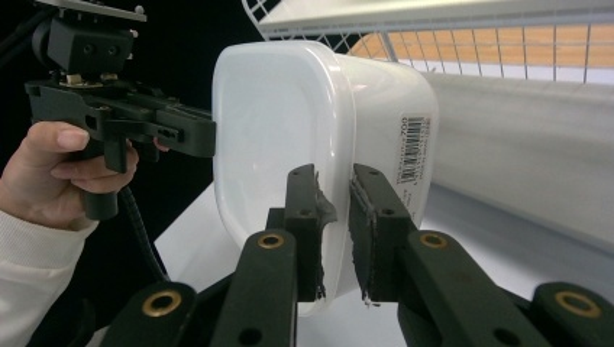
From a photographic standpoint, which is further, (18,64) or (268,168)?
(18,64)

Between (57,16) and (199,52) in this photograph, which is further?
(199,52)

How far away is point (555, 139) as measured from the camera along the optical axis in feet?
0.94

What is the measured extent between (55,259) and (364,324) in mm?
286

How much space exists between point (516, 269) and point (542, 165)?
98mm

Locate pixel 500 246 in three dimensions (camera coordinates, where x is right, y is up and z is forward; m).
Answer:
(0.166, -0.063, 0.267)

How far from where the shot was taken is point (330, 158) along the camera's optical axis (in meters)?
0.10

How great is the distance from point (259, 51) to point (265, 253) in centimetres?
12.6

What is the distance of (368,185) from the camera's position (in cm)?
8.9

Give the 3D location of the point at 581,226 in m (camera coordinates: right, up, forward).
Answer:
(0.206, -0.040, 0.234)

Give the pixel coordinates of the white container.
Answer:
(290, 114)

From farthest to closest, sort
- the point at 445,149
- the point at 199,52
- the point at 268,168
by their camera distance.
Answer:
the point at 199,52
the point at 445,149
the point at 268,168

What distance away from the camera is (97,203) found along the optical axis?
0.825 ft

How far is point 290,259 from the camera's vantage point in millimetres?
63

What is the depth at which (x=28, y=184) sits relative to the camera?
22.7cm

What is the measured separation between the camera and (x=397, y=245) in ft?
0.24

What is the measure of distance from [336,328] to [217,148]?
0.20 m

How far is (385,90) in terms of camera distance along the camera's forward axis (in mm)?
124
